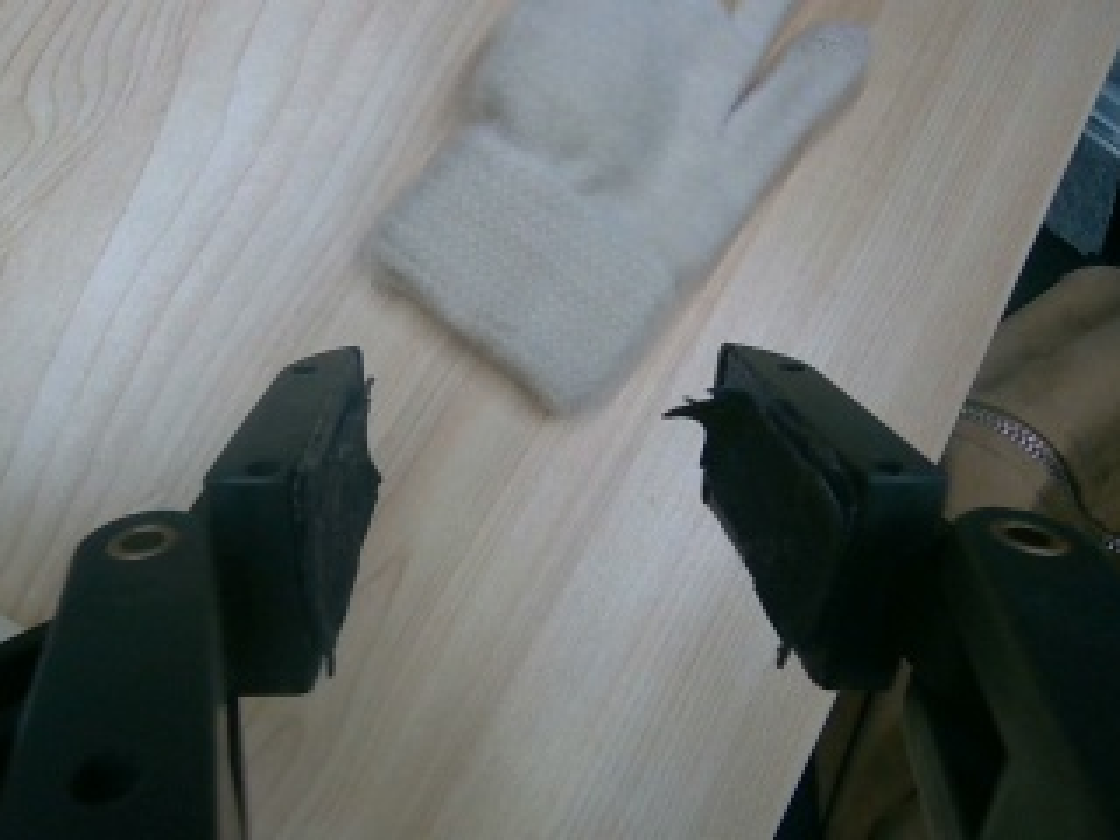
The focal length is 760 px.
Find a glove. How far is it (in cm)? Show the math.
Pixel: (565, 218)
Opposite edges: (492, 50), (727, 238)
Span in pixels = sqrt((727 - 492)^2 + (238 - 50)^2) = 301 px
Real span: about 8.8 cm
Depth = focal length * real span / span in pixels = 760 * 8.8 / 301 = 22.2 cm
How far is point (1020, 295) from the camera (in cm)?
28.7
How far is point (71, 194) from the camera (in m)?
0.21
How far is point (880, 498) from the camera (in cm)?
7.5
